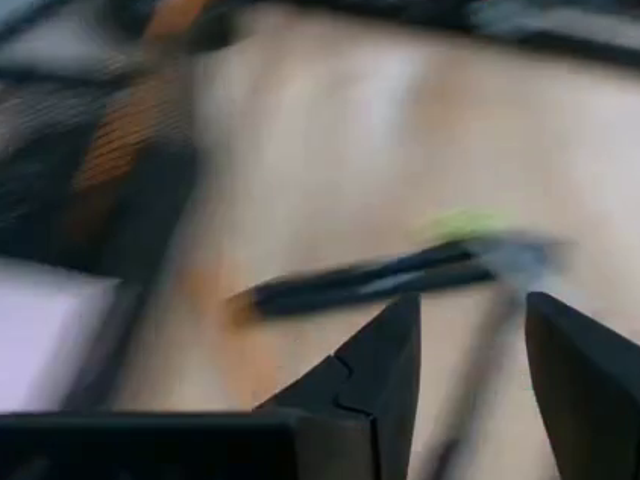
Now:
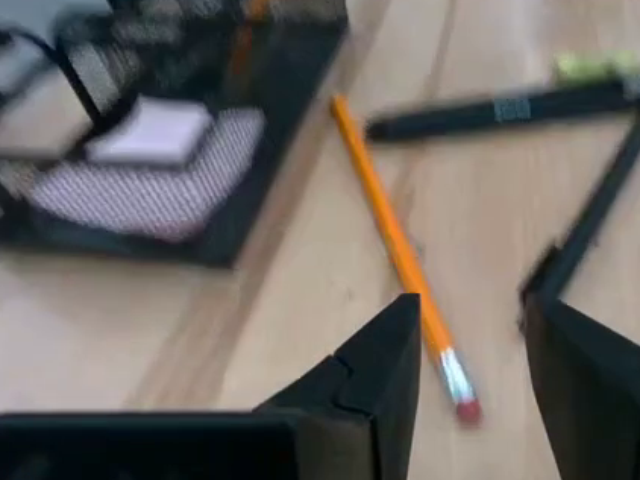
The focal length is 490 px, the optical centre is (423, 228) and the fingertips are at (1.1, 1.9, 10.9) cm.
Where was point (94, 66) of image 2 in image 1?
out of view
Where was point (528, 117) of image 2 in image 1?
[392, 290]
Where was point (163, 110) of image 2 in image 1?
[4, 269]
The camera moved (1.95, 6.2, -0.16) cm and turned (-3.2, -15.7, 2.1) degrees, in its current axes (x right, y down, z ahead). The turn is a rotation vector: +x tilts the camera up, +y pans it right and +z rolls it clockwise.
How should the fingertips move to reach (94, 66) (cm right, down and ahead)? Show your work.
In image 1: out of view, so can't triangulate
Estimated depth ~ 23.7 cm
Right of the camera ~ -16.1 cm
Down from the camera ~ -8.0 cm
Offset = (right, down, depth) - fingertips = (-16.1, -8.0, 23.7) - (1.1, 1.9, 10.9) = (-17.2, -9.9, 12.8) cm
Between the fingers? no
